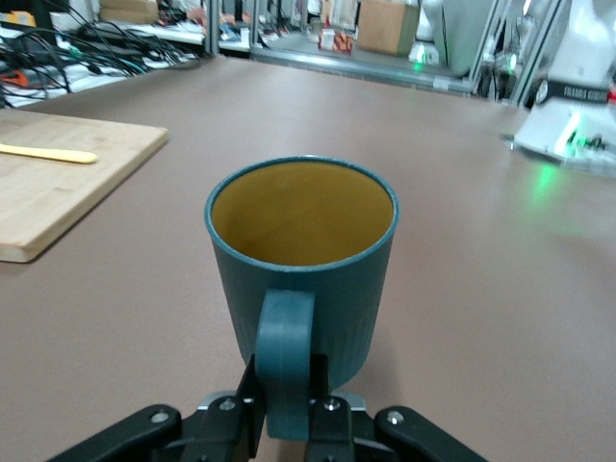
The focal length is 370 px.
<question>Is the gap between the camera and the handle at <285, 356> smaller than 28 centimetres? Reply YES or NO.</question>
<answer>YES</answer>
<question>From where this photo was taken, how far away is the board at <68, 184>, in centimetres?</question>
<answer>36.5 centimetres</answer>
<question>how far the handle at <285, 356> from the spot at pixel <130, 300>
In centimetres, please.</question>
<answer>18.9 centimetres</answer>
<question>For this image, determine the depth of the spot at pixel <521, 227>. In centimetres, please.</question>
<answer>46.2 centimetres</answer>
<question>From the viewpoint of this shot, is the spot at pixel <130, 300> under 39 centimetres away? Reply YES or NO.</question>
<answer>YES</answer>
<question>Checking: how far is the spot at pixel <447, 247> from my camera right now, in centimetres?</question>
<answer>39.4 centimetres</answer>
<question>From where the camera is, is the spot at pixel <295, 77> the more distant one compared to the spot at pixel <471, 403>? Reply YES or NO.</question>
<answer>YES</answer>
<question>What's the z-distance of the spot at pixel <369, 273> from the camera, in centimetres?</question>
<answer>14.3 centimetres</answer>
